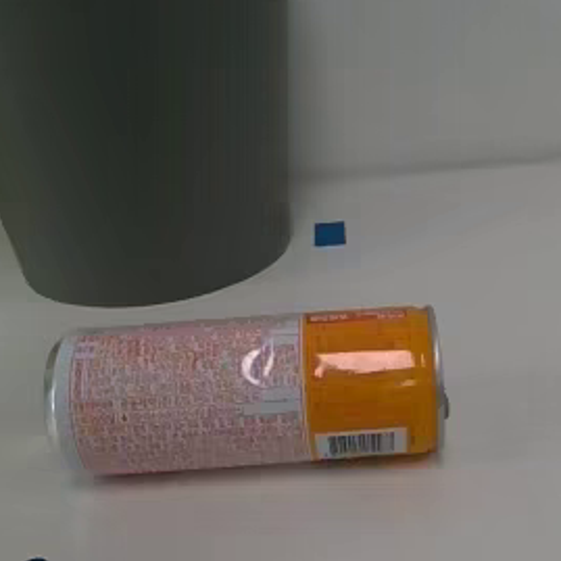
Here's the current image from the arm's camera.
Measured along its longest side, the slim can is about 0.131 m.
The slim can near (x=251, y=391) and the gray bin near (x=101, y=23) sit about 0.185 m from each other.
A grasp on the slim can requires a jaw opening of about 0.052 m.
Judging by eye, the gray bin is 0.347 m from the camera.
